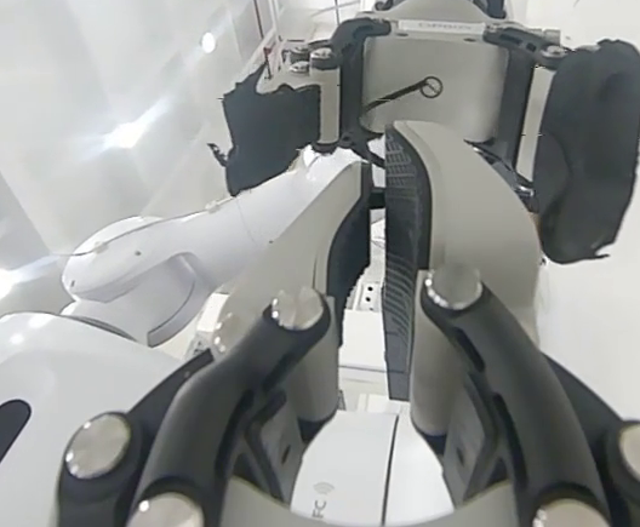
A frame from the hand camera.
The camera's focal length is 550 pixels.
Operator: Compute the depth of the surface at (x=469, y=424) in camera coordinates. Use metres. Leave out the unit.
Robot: 0.09
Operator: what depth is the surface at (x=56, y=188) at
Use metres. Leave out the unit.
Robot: 5.14
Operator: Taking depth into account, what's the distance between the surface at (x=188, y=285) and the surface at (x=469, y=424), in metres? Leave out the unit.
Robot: 0.55
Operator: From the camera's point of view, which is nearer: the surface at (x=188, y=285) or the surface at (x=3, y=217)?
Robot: surface at (x=188, y=285)
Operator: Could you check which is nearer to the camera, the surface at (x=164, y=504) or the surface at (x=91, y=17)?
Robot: surface at (x=164, y=504)
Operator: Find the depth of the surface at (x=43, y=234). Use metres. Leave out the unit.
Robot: 5.11
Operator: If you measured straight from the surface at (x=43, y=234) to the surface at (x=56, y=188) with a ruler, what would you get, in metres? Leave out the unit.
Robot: 0.42
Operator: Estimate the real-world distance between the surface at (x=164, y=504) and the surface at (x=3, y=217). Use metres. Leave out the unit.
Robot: 5.40
